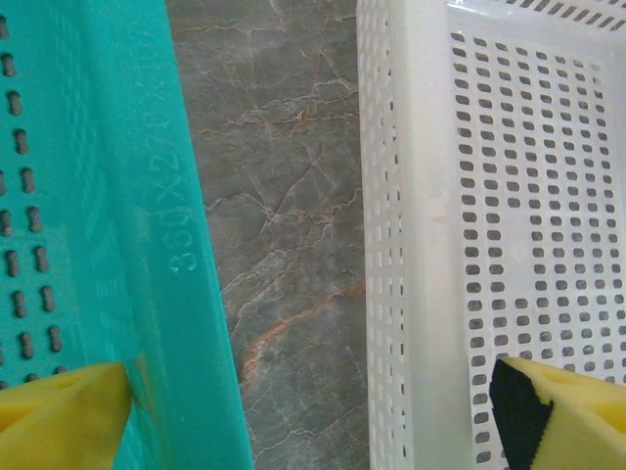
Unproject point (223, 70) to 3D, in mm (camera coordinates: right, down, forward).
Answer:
(-39, -75, 175)

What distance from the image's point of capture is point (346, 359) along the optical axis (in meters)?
0.177

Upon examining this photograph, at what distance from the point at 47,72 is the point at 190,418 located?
0.143 m

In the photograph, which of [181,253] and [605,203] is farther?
[605,203]

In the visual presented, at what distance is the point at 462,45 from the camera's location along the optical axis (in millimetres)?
210

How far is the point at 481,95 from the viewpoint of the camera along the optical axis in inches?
8.24

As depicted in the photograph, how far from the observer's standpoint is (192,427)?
2.87 inches

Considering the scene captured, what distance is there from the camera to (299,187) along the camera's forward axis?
18.0 cm

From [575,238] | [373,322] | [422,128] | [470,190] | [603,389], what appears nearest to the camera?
[603,389]

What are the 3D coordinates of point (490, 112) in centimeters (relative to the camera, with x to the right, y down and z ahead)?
(10.0, -6.8, 21.0)

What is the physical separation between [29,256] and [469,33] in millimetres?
237

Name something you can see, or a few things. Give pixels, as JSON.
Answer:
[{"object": "white basket wall", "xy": [421, 196]}, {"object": "teal basket wall", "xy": [108, 196]}]

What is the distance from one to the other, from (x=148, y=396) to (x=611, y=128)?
28.4cm

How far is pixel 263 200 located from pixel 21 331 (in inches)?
4.08

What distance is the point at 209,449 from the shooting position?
0.241ft

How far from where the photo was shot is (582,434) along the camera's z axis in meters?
0.062

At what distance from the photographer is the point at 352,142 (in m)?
0.188

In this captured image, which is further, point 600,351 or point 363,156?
point 600,351
